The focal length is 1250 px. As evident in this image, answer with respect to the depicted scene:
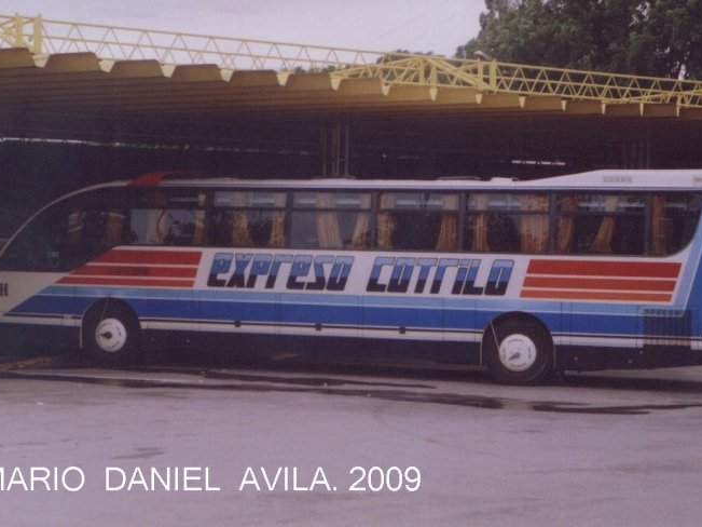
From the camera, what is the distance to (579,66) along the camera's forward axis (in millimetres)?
41584

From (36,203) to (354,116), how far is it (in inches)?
501

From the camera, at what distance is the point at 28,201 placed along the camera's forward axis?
3326 centimetres

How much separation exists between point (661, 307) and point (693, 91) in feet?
64.6

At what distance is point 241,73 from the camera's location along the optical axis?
19.0 meters

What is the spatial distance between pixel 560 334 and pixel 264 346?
4321 mm

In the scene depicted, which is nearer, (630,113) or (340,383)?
(340,383)

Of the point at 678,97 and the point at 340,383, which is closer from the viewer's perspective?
the point at 340,383

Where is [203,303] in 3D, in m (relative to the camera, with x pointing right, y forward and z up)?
(-2.19, 18.52, -0.60)

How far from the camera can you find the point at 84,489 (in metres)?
8.91

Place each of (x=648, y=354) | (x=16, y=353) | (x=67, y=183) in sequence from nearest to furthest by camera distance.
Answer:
(x=648, y=354) < (x=16, y=353) < (x=67, y=183)

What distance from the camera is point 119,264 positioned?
18833mm

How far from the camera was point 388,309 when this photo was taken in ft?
58.1

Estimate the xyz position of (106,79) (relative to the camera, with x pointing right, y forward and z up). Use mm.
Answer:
(-3695, 18817, 2775)

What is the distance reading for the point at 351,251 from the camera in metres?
17.9

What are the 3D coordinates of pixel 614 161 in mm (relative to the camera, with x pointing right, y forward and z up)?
(6908, 32710, 2675)

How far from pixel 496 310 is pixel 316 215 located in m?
3.01

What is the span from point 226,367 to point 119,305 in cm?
190

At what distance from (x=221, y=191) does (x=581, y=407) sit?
675 cm

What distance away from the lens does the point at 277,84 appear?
19408mm

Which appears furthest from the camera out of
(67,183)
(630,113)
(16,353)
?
(67,183)

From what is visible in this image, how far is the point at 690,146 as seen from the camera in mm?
30396

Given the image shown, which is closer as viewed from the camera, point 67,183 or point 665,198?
point 665,198
